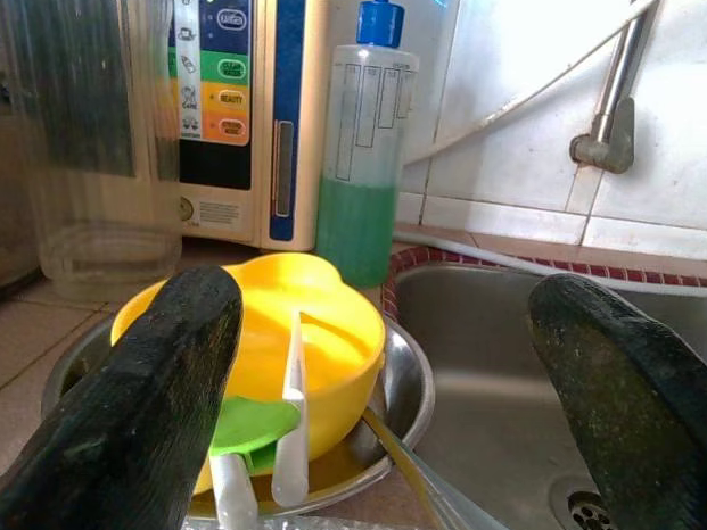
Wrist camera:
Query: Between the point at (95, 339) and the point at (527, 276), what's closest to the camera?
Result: It looks like the point at (95, 339) is nearer.
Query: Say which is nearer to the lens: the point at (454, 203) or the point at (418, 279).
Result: The nearer one is the point at (418, 279).
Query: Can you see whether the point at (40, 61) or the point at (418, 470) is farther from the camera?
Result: The point at (40, 61) is the farther one.
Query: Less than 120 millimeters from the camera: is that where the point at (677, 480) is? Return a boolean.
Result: True
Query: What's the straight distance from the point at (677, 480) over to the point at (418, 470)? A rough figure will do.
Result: I get 94 millimeters.
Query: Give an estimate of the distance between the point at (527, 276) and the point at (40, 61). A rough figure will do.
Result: It's about 413 millimeters.
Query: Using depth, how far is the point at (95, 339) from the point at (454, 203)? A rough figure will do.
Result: About 395 millimeters.
